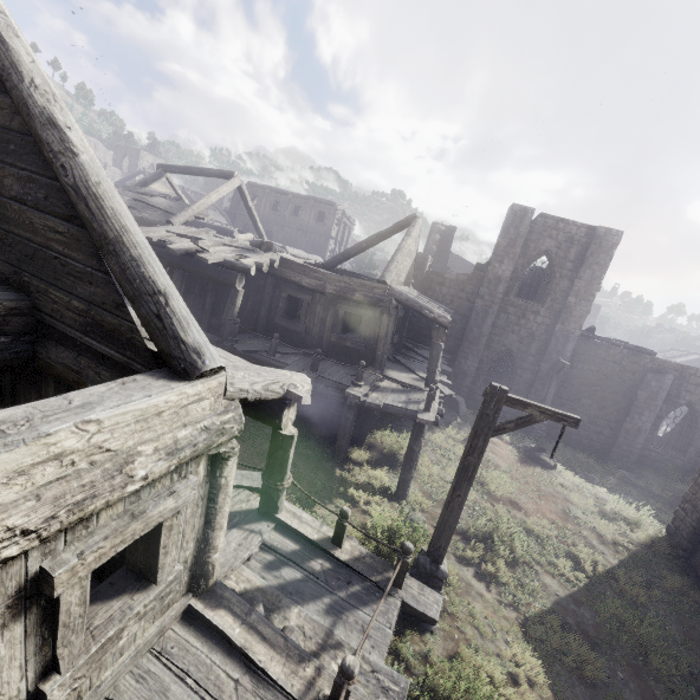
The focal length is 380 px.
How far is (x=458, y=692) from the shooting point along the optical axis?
5.71m

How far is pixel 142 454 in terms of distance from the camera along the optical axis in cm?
295

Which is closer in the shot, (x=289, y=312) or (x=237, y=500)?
(x=237, y=500)

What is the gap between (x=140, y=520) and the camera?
3.06 metres

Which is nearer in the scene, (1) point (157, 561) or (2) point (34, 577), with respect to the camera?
(2) point (34, 577)

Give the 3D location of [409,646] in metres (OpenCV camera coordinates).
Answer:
(1.03, 5.11, 6.50)

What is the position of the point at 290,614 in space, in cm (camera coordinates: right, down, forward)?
(-82, 363, 514)

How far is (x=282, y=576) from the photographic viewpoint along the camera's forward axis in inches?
224

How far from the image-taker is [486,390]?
656cm

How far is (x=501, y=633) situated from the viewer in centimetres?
794

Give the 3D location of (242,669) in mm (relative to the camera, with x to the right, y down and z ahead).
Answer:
(-1188, 3551, 4147)

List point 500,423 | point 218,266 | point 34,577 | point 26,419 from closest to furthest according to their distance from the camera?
point 26,419 → point 34,577 → point 500,423 → point 218,266

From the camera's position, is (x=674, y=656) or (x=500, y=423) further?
(x=674, y=656)

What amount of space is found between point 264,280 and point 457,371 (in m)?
14.0

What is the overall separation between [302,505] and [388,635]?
4447 mm

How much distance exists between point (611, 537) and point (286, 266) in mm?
14682

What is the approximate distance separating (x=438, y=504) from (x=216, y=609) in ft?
29.7

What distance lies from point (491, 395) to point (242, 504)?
4808mm

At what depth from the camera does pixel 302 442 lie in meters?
12.1

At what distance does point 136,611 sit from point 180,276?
1139 centimetres

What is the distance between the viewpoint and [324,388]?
11892mm

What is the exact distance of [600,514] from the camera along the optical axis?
44.9 feet

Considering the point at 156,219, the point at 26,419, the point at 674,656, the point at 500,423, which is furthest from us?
the point at 156,219
